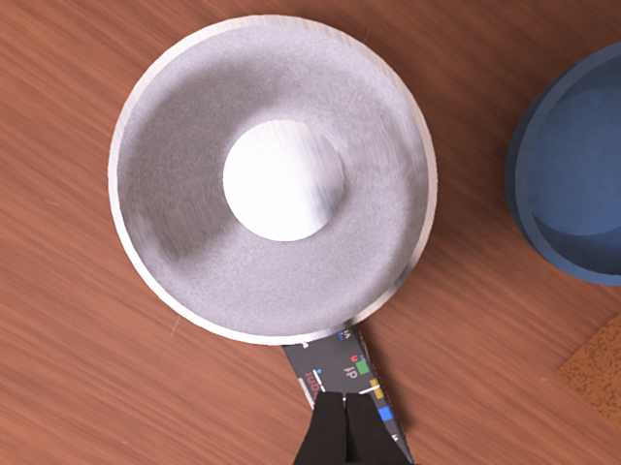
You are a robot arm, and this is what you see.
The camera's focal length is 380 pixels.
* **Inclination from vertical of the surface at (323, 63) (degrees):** 24
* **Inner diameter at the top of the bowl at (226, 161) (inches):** 4
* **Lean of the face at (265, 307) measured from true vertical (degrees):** 24
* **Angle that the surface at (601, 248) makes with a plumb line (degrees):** 35
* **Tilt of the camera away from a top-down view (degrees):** 13
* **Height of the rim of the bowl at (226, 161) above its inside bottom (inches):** 2
